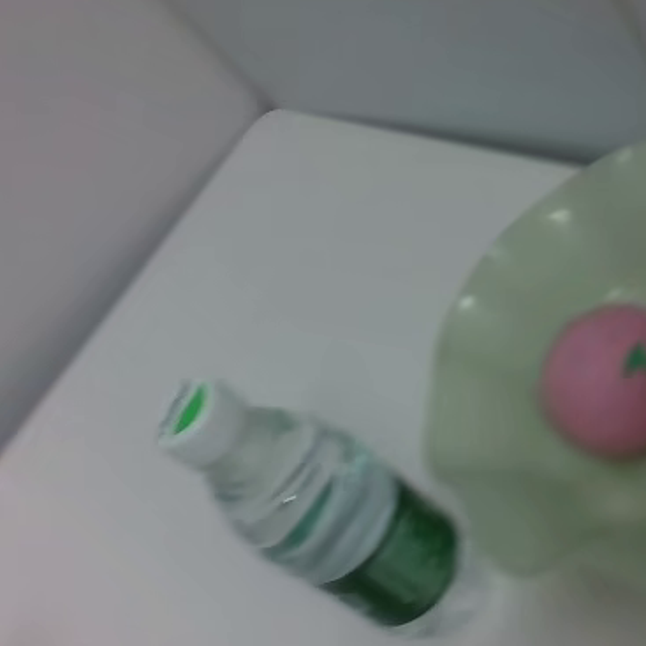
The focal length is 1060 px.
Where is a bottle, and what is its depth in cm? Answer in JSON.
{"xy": [300, 490], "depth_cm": 41.0}
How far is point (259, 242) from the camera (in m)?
0.74
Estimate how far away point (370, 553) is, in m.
0.43
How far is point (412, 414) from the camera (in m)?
0.57
